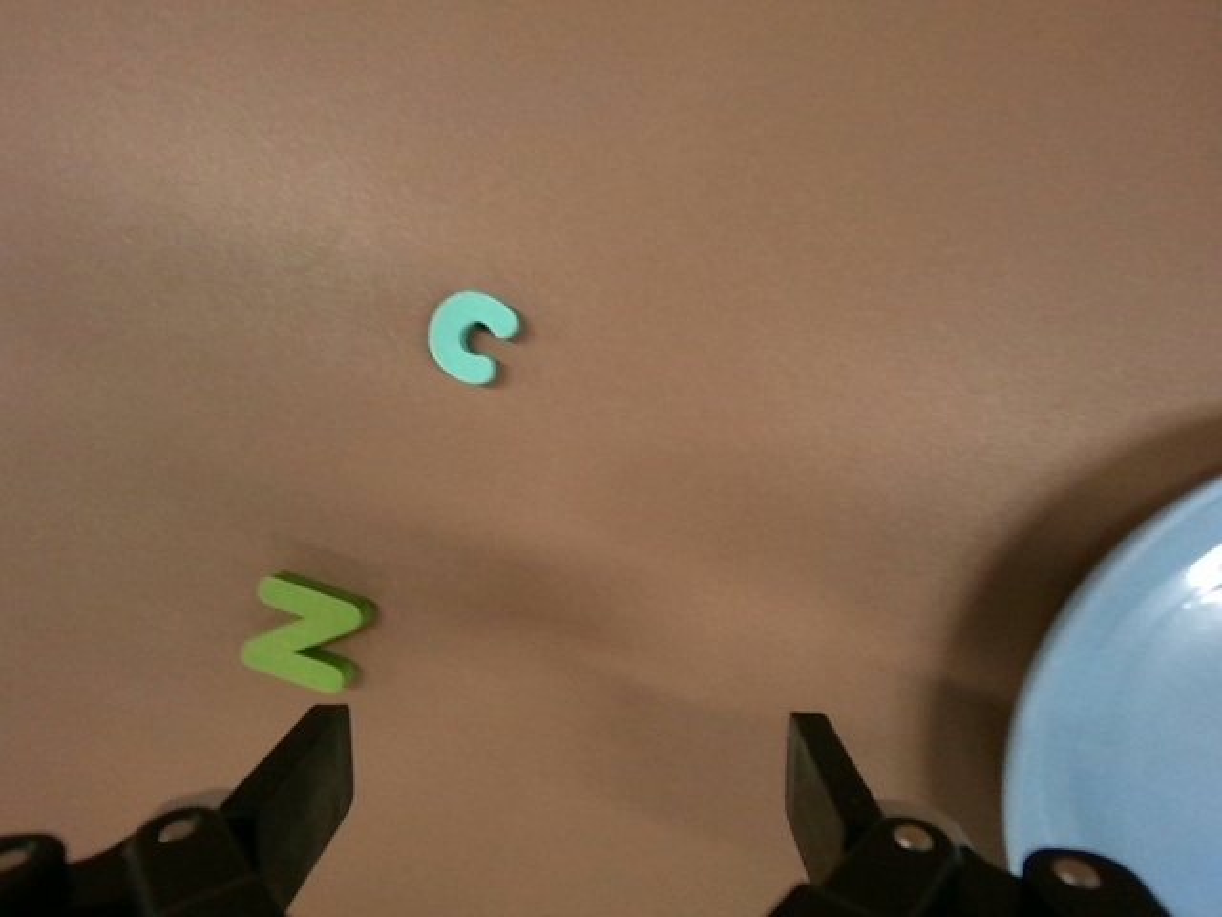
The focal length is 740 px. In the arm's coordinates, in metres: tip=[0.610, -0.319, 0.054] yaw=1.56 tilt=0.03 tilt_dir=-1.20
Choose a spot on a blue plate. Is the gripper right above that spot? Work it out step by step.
Blue plate: pixel (1114, 755)
Spot straight below the gripper: (587, 654)
Offset right in the image: about 0.156 m
Offset up in the image: about -0.032 m
Image right, in the arm's axes = (cos(yaw), sin(yaw)) = (cos(1.56), sin(1.56)) = (0.011, 1.000)
Image up, in the arm's axes = (-sin(yaw), cos(yaw)) = (-1.000, 0.011)
Move = offset right * image right + offset up * image up = 0.156 * (0.011, 1.000) + (-0.032) * (-1.000, 0.011) = (0.034, 0.156) m
New position = tip + move = (0.610, -0.319) + (0.034, 0.156) = (0.644, -0.163) m
Length of the move = sqrt(0.034^2 + 0.156^2) = 0.160 m
Lined up (within 0.02 m)? 0.160 >= 0.02, so no
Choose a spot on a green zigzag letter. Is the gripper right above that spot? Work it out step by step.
Green zigzag letter: pixel (287, 654)
Spot straight below the gripper: (587, 654)
Offset right in the image: about -0.088 m
Offset up in the image: about 0.003 m
Image right, in the arm's axes = (cos(yaw), sin(yaw)) = (cos(1.56), sin(1.56)) = (0.011, 1.000)
Image up, in the arm's axes = (-sin(yaw), cos(yaw)) = (-1.000, 0.011)
Move = offset right * image right + offset up * image up = -0.088 * (0.011, 1.000) + 0.003 * (-1.000, 0.011) = (-0.004, -0.088) m
New position = tip + move = (0.610, -0.319) + (-0.004, -0.088) = (0.606, -0.407) m
Length of the move = sqrt((-0.004)^2 + (-0.088)^2) = 0.088 m
Lined up (within 0.02 m)? 0.088 >= 0.02, so no
